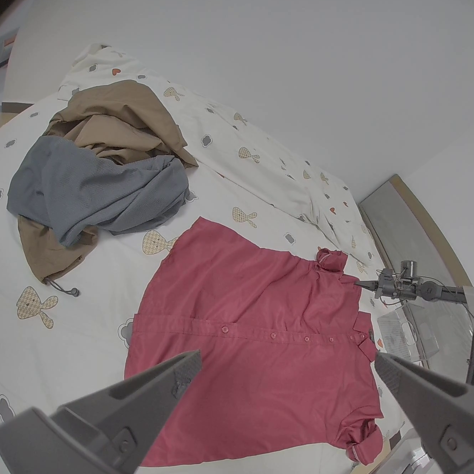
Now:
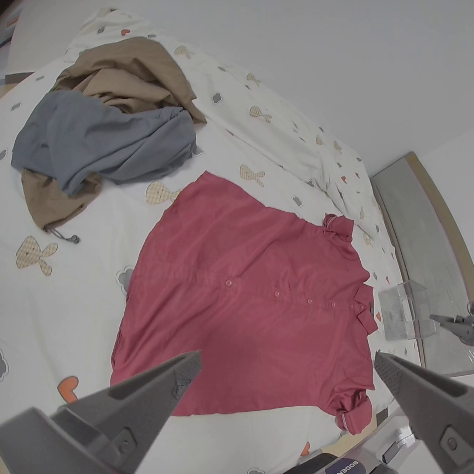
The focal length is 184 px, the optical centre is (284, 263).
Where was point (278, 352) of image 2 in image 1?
[282, 393]
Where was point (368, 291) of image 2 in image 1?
[367, 319]
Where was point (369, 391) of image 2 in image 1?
[377, 420]
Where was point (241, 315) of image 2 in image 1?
[244, 361]
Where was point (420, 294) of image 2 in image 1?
[419, 314]
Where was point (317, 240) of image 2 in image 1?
[311, 275]
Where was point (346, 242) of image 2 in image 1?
[341, 275]
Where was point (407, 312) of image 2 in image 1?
[408, 334]
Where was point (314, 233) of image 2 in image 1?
[308, 269]
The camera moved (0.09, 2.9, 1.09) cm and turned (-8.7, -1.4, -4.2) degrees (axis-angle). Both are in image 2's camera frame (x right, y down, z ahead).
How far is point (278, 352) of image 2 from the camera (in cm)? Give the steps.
Match in image 1: (282, 393)
Lens distortion: too large to triangulate
Depth by eye ≈ 34.2 cm
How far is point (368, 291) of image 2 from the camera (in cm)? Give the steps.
Match in image 1: (367, 319)
Lens distortion: too large to triangulate
Depth by eye ≈ 60.2 cm
